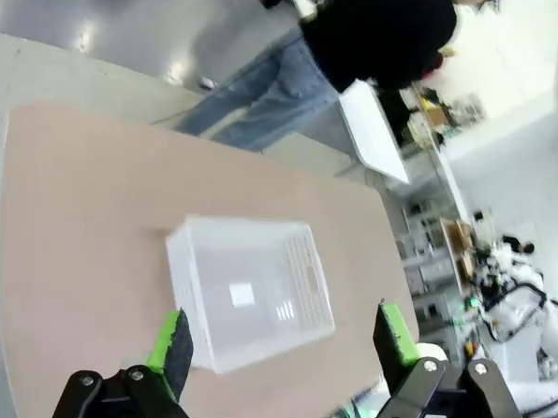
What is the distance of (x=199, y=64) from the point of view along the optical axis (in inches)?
83.56

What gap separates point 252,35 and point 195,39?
85.8cm

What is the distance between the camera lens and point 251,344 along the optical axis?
20.85 inches

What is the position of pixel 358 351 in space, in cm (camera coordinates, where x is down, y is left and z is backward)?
(34.3, -19.2, -75.5)

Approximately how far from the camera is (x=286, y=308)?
0.627 metres

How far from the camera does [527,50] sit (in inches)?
146.10

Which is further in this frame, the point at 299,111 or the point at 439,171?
the point at 439,171

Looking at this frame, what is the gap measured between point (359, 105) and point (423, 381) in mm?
1590

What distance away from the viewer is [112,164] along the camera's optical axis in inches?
18.08

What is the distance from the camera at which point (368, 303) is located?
874mm

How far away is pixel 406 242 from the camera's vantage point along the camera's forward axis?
3489 mm

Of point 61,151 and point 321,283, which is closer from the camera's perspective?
point 61,151

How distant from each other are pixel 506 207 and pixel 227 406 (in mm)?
5299

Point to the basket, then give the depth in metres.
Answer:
(251,291), 0.578 metres

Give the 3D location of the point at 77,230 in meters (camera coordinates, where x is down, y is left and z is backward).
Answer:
(0.027, 0.261, -0.386)

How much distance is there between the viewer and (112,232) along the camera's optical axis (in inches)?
16.74

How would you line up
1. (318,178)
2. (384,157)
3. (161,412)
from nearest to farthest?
1. (161,412)
2. (318,178)
3. (384,157)

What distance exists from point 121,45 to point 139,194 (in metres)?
1.641
